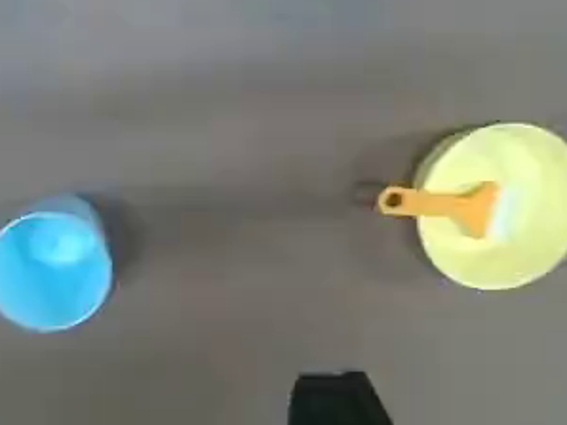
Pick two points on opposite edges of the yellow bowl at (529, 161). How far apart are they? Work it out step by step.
Actual size ~ 11.6 cm
Edge pixels: (501, 124), (501, 288)
Apparent size = 288 - 124 = 164 px
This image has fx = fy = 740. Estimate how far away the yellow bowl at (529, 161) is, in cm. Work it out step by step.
Distance = focal length * actual size / apparent size = 740 * 11.6 / 164 = 52.3 cm
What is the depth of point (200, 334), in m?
0.55
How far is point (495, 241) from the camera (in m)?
0.55
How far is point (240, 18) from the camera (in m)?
0.50
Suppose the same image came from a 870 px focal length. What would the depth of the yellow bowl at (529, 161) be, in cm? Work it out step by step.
Distance = focal length * actual size / apparent size = 870 * 11.6 / 164 = 61.5 cm
